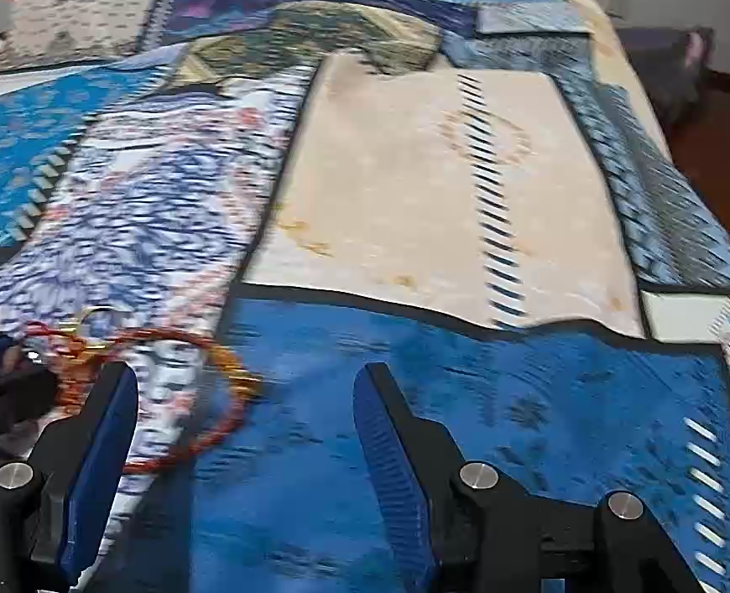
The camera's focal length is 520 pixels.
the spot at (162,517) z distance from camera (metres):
0.121
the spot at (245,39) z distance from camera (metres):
0.422
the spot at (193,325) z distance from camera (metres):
0.175
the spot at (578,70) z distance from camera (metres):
0.461
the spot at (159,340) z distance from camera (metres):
0.171
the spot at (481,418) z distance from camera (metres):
0.158
